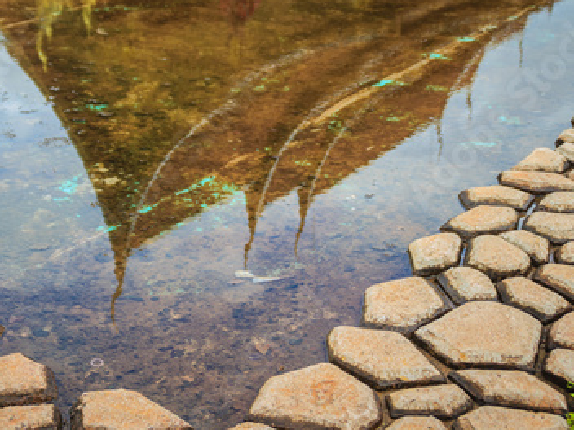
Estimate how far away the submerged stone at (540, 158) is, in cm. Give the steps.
Edge pixels: (519, 161), (570, 165)
True size ≈ 25.7 cm
Size in pixels = √((570 - 519)² + (165 - 161)²) = 51 px
Focal length ≈ 650 px
Distance = focal length × true size / size in pixels = 650 × 25.7 / 51 = 327.5 cm
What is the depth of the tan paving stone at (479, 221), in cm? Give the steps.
Edge pixels: (441, 226), (517, 214)
True size ≈ 33.7 cm
Size in pixels = √((517 - 441)² + (226 - 214)²) = 77 px
Distance = focal length × true size / size in pixels = 650 × 33.7 / 77 = 284.5 cm
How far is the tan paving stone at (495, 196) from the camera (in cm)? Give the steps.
Edge pixels: (458, 196), (533, 199)
True size ≈ 34.9 cm
Size in pixels = √((533 - 458)² + (199 - 196)²) = 75 px
Distance = focal length × true size / size in pixels = 650 × 34.9 / 75 = 302.5 cm
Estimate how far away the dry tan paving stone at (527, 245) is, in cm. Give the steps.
Edge pixels: (510, 230), (548, 262)
True size ≈ 20.3 cm
Size in pixels = √((548 - 510)² + (262 - 230)²) = 50 px
Distance = focal length × true size / size in pixels = 650 × 20.3 / 50 = 263.9 cm
